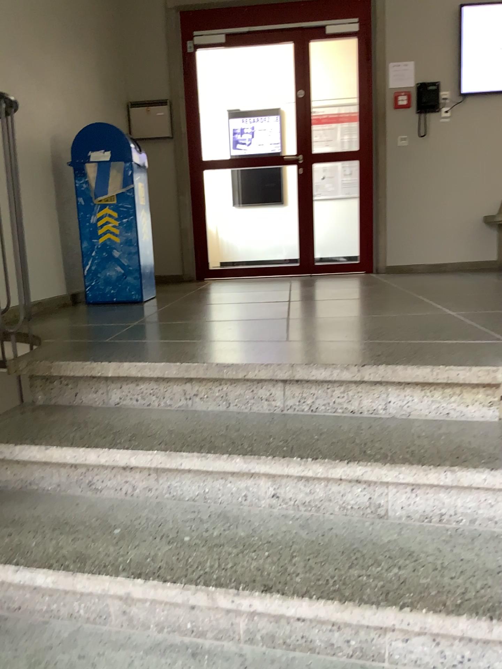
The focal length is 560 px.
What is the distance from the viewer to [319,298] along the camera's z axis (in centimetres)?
320

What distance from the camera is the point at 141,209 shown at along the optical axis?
349cm

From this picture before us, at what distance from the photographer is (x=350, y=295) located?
323 cm

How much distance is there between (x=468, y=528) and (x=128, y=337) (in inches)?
58.2

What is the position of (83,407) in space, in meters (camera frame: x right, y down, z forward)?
(-0.55, 0.27, 1.84)

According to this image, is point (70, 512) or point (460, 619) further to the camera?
point (70, 512)

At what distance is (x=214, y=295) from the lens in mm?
3613

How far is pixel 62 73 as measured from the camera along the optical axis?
3.59 m

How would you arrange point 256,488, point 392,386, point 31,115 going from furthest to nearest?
point 31,115, point 392,386, point 256,488

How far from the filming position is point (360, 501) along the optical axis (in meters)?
1.38

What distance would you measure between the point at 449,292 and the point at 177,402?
2.04 metres

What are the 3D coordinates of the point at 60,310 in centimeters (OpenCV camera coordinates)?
(-110, -9, 323)

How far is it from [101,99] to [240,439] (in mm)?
3734

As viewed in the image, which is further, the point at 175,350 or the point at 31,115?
the point at 31,115

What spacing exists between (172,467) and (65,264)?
2.33 metres

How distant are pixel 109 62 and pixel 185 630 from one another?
4.55 meters

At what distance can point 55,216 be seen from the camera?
343 cm

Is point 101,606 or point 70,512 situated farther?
point 70,512

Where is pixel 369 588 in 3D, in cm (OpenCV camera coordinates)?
(24, 53, 112)

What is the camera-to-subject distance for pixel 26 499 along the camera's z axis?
158 centimetres

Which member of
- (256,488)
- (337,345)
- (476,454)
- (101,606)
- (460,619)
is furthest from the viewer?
(337,345)

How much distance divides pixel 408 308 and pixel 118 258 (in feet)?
5.94

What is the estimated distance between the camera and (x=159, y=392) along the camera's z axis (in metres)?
1.81
